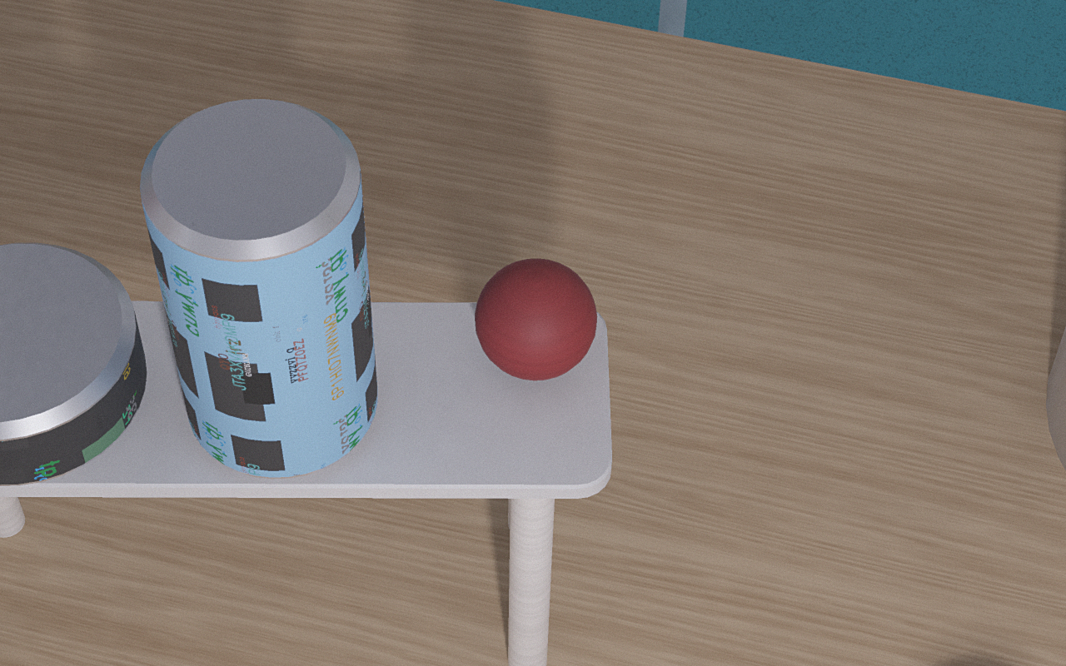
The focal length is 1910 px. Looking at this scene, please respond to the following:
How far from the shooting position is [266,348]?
0.587 meters

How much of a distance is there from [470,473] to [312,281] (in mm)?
111

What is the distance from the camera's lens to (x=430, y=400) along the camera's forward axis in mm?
670

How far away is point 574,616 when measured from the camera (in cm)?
77.4

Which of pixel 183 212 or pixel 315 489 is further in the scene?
pixel 315 489

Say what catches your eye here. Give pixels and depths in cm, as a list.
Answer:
- ball [535,319]: 64.4 cm

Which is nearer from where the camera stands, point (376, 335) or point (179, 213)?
point (179, 213)

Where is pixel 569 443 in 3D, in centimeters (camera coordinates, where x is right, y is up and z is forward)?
(1.3, -3.8, 65.9)

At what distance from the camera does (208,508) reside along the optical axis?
80.3 centimetres

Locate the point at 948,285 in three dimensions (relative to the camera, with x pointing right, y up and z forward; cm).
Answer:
(19.3, 2.2, 88.6)

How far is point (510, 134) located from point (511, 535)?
12.26 inches

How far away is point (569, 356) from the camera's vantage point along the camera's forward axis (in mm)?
653

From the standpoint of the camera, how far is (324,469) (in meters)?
0.651

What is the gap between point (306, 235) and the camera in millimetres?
558

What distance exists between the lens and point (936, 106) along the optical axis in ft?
3.147

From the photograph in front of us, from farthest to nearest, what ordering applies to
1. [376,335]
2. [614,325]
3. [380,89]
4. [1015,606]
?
[380,89] → [614,325] → [1015,606] → [376,335]

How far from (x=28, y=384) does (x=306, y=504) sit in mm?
199

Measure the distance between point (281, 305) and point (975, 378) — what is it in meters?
0.393
